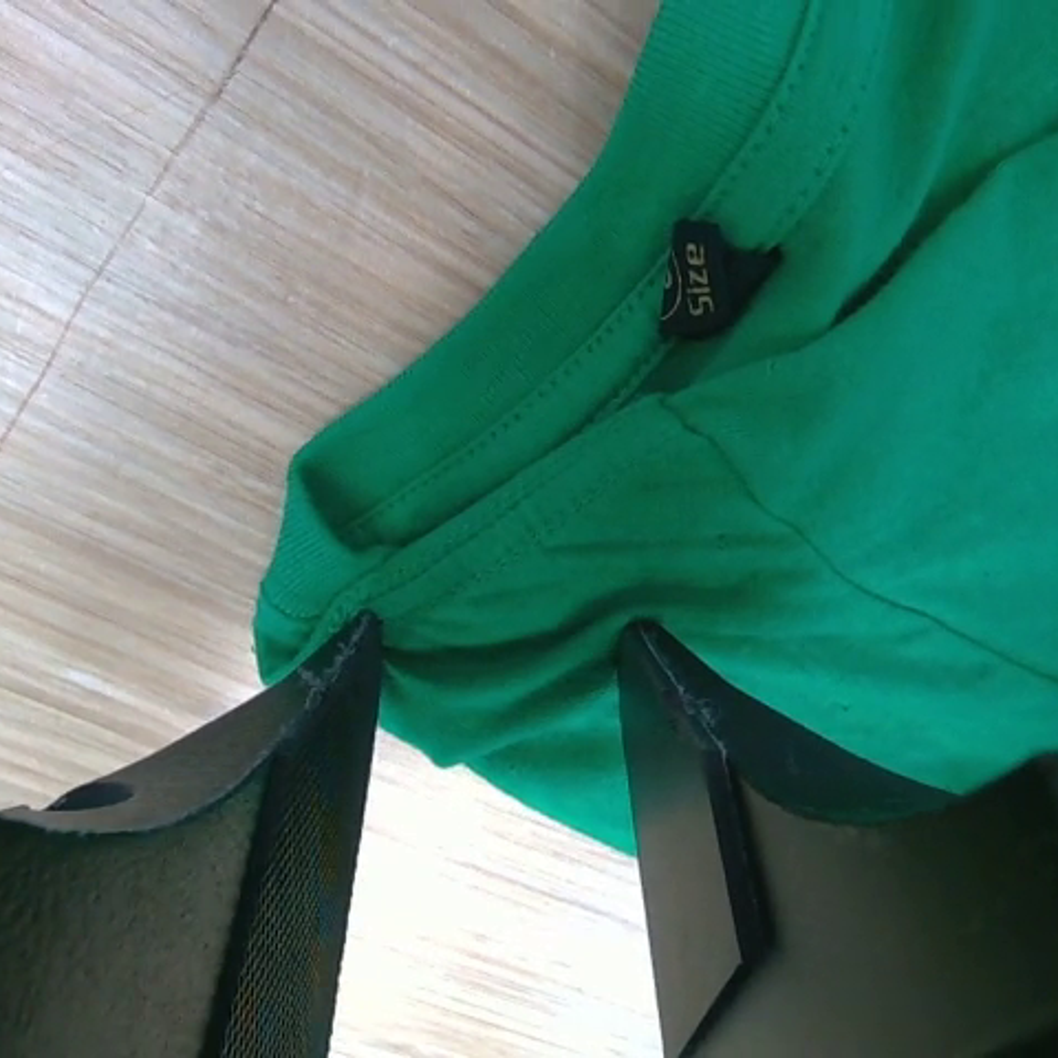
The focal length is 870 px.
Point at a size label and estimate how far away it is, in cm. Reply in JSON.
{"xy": [697, 278], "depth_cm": 12.0}
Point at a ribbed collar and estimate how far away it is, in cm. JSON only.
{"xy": [481, 430], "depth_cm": 13.2}
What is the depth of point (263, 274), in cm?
12.3
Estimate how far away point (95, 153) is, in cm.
11.4
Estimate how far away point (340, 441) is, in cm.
13.3
